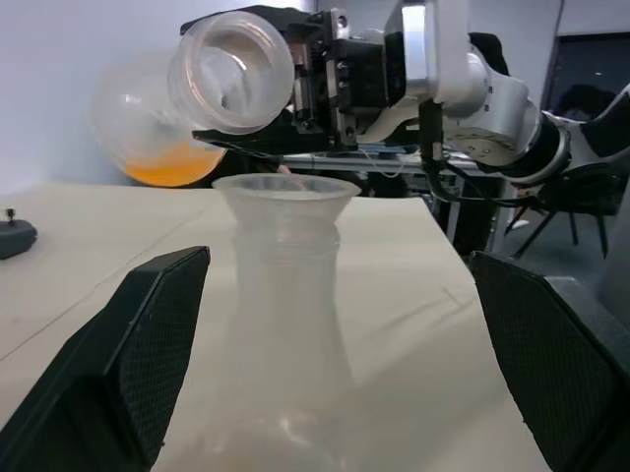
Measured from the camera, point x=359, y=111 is 19 cm away.
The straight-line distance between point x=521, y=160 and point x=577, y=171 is 6 cm.
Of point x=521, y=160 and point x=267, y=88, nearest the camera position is point x=267, y=88.
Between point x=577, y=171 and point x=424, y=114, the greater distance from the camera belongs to point x=577, y=171.
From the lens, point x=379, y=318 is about 36 cm away.
